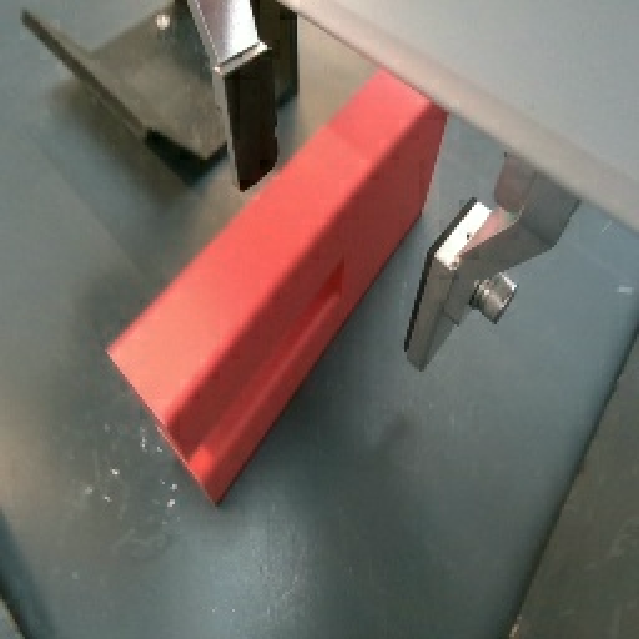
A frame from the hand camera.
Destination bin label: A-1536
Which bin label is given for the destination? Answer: Bin A-1536
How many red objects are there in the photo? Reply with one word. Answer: One
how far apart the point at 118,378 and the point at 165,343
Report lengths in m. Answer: Straight line: 0.082 meters.
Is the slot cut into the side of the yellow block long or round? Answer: The block is actually red, not yellow, and its slot is long.
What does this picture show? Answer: A red block with a slot in its side rests on a dark grey-blue surface between two metal gripper fingers, with a dark angled bracket nearby.
